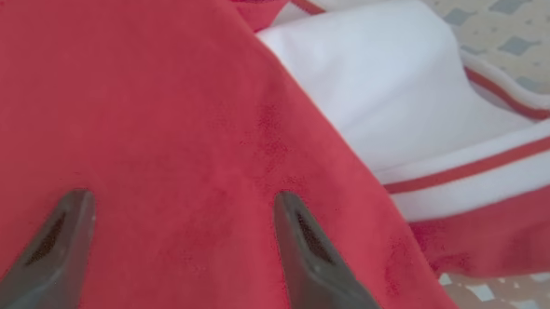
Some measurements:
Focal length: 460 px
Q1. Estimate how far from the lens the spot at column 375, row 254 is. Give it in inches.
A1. 5.0 in

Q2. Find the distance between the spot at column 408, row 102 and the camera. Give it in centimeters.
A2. 14.8 cm

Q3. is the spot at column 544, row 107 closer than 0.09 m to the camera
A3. no

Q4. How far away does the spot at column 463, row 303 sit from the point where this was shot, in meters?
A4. 0.175 m

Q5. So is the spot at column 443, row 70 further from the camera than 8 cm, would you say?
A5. yes

